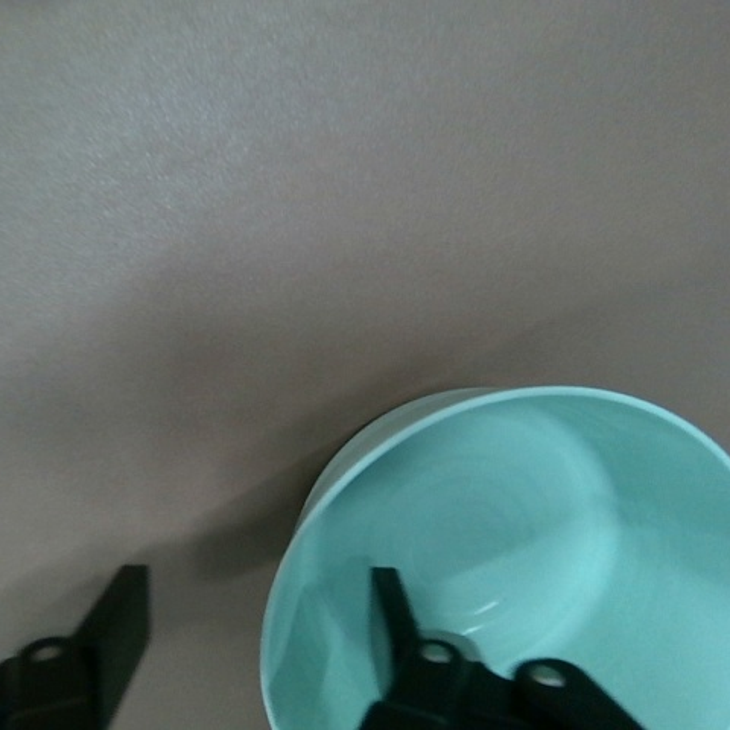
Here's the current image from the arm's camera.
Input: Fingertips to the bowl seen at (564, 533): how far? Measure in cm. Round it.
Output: Measured at the fingertips, my distance to the bowl seen at (564, 533) is 9 centimetres.
